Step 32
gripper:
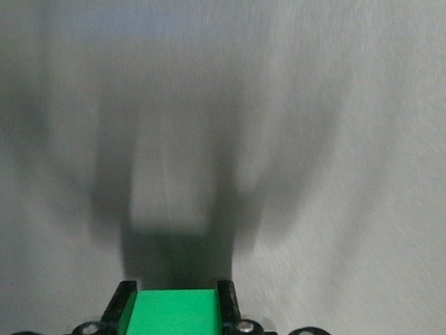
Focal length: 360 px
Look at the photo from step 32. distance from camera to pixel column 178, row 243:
15.7 centimetres.
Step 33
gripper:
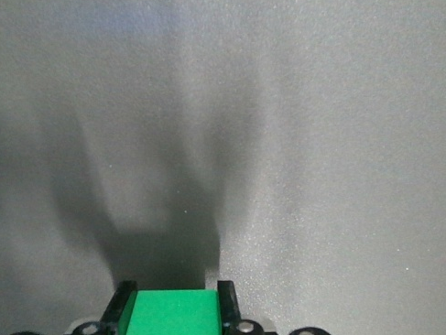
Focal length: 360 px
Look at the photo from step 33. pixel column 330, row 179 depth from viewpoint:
16.3 centimetres.
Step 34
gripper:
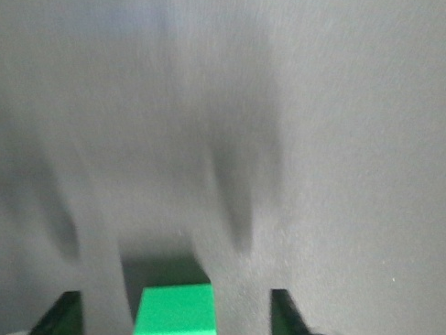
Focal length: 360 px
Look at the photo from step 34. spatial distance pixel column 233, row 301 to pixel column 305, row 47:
13.0 centimetres.
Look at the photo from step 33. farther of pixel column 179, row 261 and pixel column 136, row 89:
Pixel column 179, row 261.
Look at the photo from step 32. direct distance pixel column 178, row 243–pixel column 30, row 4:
11.1 centimetres.
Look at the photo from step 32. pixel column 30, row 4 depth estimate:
12.7 centimetres.
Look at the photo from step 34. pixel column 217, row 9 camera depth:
15.1 centimetres.
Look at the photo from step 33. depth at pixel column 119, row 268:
16.4 centimetres.
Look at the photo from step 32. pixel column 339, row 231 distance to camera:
15.5 centimetres.
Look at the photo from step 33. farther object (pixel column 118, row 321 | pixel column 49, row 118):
Pixel column 49, row 118.
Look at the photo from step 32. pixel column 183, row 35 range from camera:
13.0 centimetres.
